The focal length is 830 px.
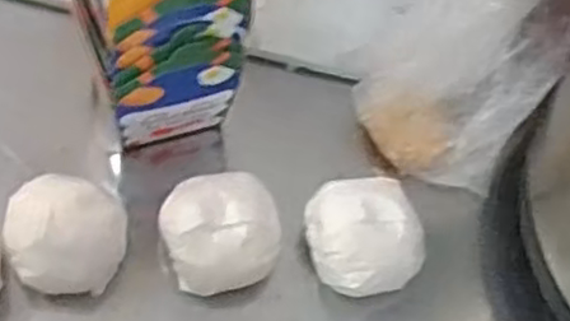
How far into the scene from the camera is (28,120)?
0.756 m

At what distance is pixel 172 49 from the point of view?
0.546 meters

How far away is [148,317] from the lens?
59.9 centimetres

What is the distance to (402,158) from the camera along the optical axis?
2.189 feet

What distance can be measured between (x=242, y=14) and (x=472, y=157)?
222 millimetres

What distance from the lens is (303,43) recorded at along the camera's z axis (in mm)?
698

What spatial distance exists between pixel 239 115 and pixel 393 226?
0.202m

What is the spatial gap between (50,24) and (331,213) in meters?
0.318

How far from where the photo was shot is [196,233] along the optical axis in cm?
57.7

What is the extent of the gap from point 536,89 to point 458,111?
2.29 inches

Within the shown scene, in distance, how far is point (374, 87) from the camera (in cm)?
67.6

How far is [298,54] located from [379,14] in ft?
0.263

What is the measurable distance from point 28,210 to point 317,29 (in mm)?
279

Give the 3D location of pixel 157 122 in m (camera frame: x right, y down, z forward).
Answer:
(-0.099, -0.029, 0.631)

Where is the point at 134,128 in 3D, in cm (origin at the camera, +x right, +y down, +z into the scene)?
(-11.5, -2.5, 62.4)

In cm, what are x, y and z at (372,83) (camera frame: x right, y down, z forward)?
(6.9, -6.2, 67.8)

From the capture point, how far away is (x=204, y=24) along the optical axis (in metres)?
0.538

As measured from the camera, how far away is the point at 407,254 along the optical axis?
0.593 m
